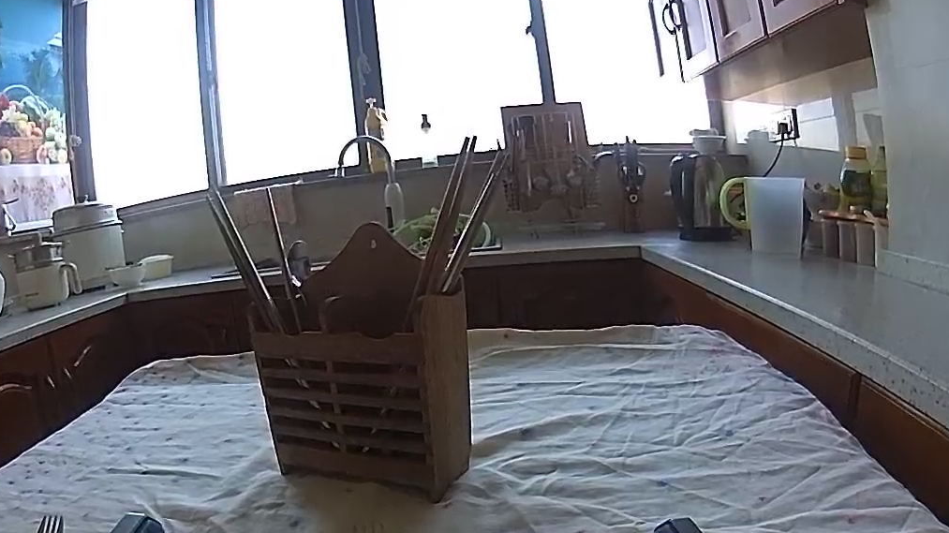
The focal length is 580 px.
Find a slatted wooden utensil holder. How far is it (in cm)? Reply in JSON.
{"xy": [363, 408], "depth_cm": 39.6}
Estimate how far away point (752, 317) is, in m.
0.684
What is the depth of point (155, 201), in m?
2.188
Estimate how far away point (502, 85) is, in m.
1.936
